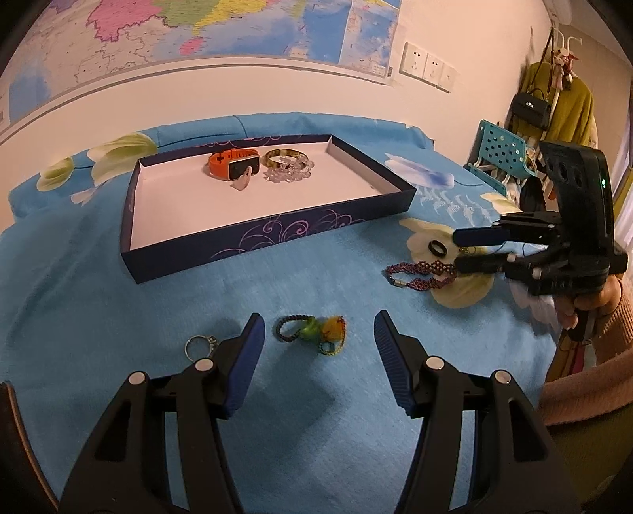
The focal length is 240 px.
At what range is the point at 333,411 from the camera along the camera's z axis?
4.46 inches

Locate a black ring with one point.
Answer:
(438, 248)

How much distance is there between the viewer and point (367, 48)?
36.0 cm

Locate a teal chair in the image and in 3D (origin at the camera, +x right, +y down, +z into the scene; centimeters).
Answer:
(503, 152), at (74.9, -41.7, 71.0)

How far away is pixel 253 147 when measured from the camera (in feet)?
1.018

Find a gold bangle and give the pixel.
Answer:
[282, 152]

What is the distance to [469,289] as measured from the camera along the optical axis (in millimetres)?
201

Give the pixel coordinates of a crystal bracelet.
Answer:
(289, 173)

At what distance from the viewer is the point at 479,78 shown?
1.824 feet

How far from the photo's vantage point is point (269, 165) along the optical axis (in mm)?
298

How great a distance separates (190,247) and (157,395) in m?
0.115

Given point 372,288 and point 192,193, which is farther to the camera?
point 192,193

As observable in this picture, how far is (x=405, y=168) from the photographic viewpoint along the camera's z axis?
39.3 cm

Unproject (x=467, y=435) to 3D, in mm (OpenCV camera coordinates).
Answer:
(97, 117, 101)

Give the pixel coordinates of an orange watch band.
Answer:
[234,163]

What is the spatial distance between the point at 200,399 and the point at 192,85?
0.408m

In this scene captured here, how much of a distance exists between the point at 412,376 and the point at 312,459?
0.075 m

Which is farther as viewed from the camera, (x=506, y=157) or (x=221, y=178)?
(x=506, y=157)

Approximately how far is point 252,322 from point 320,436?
72 millimetres

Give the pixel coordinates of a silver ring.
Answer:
(200, 345)

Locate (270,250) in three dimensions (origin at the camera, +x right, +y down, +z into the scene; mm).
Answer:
(-39, -3, 195)

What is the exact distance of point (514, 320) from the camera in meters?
0.177

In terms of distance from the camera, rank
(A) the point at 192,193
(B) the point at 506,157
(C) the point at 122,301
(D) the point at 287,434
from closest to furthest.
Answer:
(D) the point at 287,434, (C) the point at 122,301, (A) the point at 192,193, (B) the point at 506,157
